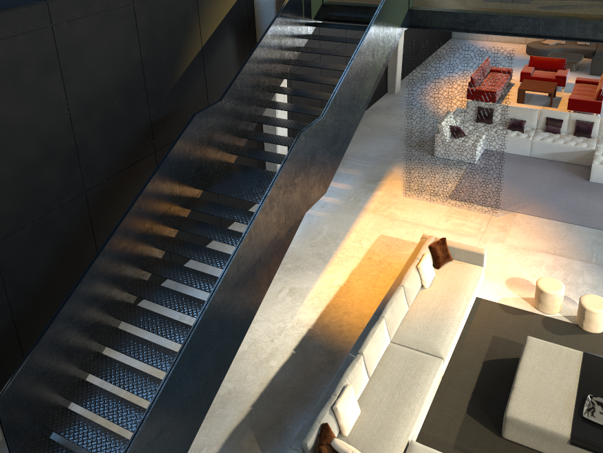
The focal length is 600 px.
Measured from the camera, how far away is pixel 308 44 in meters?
12.8

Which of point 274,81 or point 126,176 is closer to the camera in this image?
point 126,176

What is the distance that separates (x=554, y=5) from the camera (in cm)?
1446

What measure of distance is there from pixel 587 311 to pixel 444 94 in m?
10.0

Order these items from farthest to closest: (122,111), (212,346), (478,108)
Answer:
(478,108)
(122,111)
(212,346)

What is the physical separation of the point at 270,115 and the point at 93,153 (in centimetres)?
428

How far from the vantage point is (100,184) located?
8.44 metres

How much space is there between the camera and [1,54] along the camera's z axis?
6585 millimetres

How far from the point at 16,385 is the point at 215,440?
234 cm

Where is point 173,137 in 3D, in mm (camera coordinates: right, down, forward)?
(-2050, -1408, 9557)

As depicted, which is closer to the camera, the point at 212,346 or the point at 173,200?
the point at 212,346

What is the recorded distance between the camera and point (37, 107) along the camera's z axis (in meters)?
7.19

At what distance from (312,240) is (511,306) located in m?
3.56

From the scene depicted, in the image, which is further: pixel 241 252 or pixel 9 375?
pixel 9 375

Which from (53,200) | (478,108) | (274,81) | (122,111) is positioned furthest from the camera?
(478,108)

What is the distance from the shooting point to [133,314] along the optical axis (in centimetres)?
813

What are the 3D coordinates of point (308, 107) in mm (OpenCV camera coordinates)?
(107, -1945, 9832)

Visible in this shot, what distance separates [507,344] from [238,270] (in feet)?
13.4

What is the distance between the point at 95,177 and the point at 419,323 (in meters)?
4.87

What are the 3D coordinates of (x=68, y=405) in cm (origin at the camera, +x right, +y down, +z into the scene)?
(-281, 212, 777)

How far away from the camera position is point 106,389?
8.41m

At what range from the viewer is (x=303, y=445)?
263 inches

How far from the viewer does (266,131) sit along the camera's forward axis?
11903 mm
